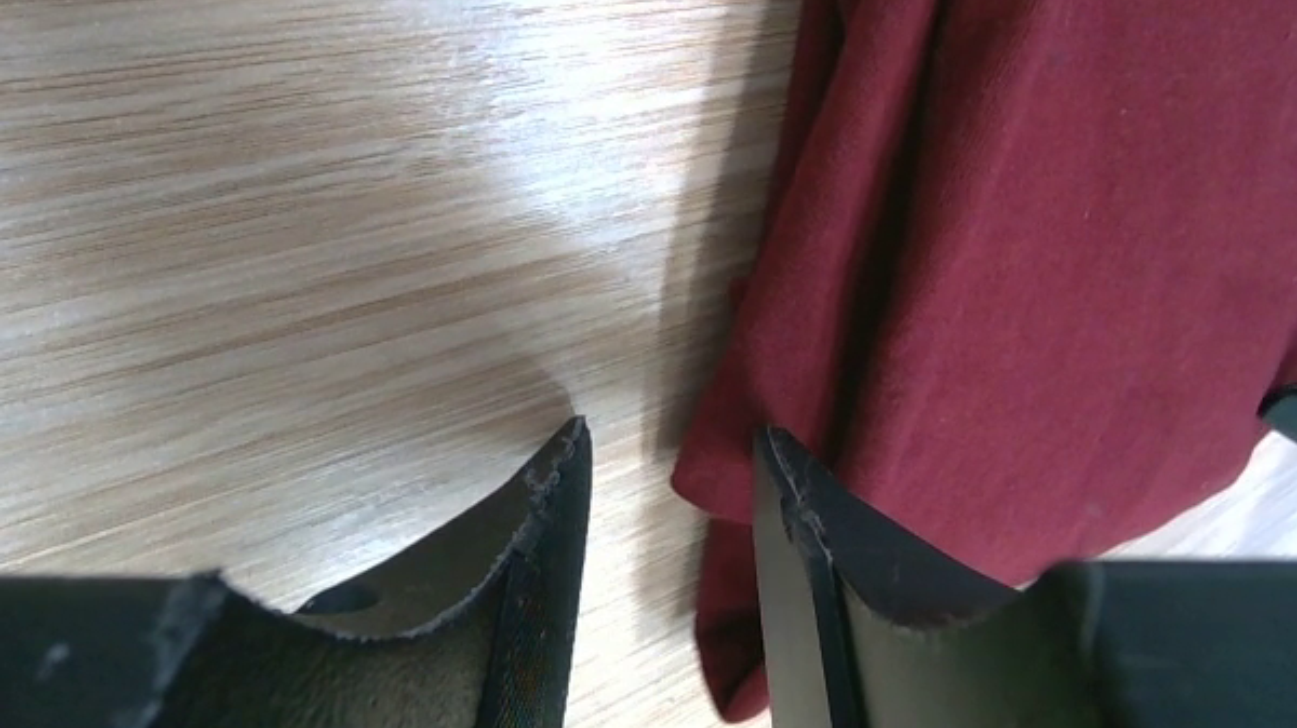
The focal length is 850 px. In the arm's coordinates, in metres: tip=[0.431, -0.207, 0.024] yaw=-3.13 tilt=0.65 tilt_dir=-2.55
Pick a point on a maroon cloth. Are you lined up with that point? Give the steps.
Maroon cloth: at (1077, 197)
Spot straight below the gripper: (642, 405)
Gap right in the image: about 0.094 m
Gap up in the image: about 0.027 m
Image right, in the arm's axes = (cos(yaw), sin(yaw)) = (cos(-3.13), sin(-3.13)) = (-1.000, -0.012)
Image up, in the arm's axes = (-sin(yaw), cos(yaw)) = (0.012, -1.000)
Move = gap right * image right + gap up * image up = 0.094 * (-1.000, -0.012) + 0.027 * (0.012, -1.000) = (-0.094, -0.028) m
Goal = tip + move = (0.431, -0.207) + (-0.094, -0.028) = (0.337, -0.235) m
Length of the move = sqrt((-0.094)^2 + (-0.028)^2) = 0.098 m
Lined up (within 0.02 m)? 0.098 >= 0.02, so no
